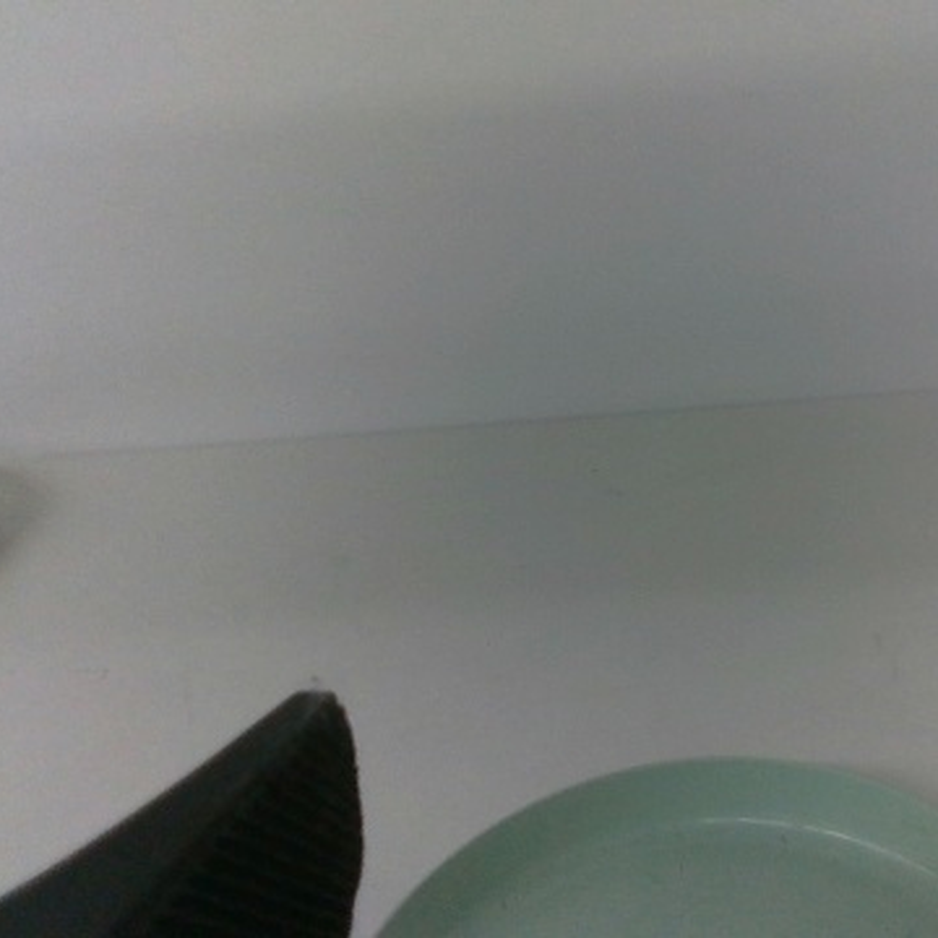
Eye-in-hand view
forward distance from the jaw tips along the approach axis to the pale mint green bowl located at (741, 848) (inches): 7.5
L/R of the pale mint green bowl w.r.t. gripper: right
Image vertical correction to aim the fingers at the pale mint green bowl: down
